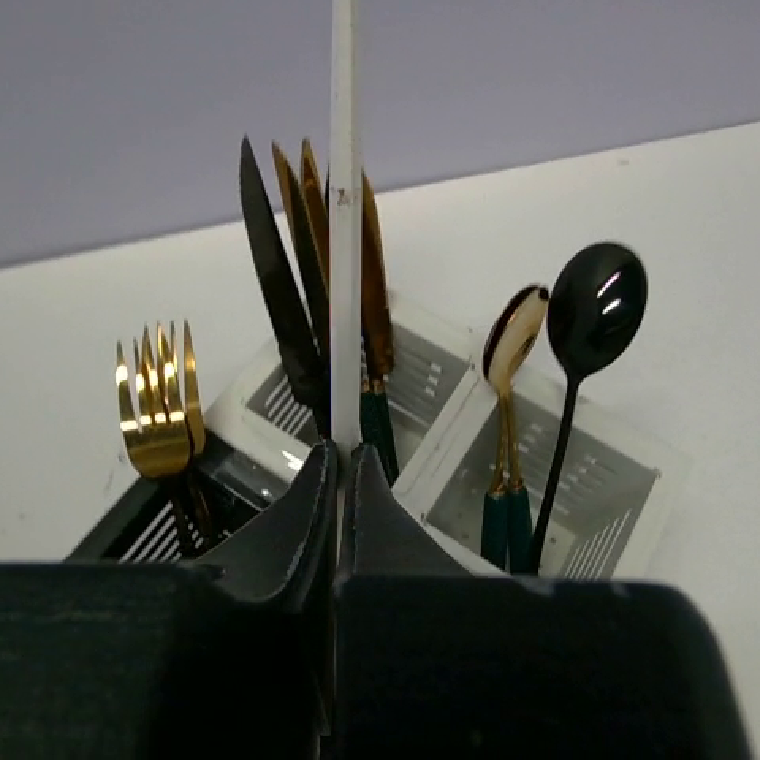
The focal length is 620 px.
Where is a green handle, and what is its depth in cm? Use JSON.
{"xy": [494, 502], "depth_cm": 29.4}
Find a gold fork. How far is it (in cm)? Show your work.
Position in the image: (163, 434)
Edge pixels: (126, 446), (205, 436)
Size in the image = √((205 − 126)² + (446 − 436)²) = 80 px
Actual size ≈ 3.0 cm
Depth = focal length × actual size ÷ size in the image = 620 × 3.0 ÷ 80 = 23.2 cm
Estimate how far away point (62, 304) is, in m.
0.441
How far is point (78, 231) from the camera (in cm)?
45.0
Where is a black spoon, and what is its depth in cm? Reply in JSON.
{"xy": [600, 292], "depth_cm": 24.5}
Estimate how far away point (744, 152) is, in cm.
55.9
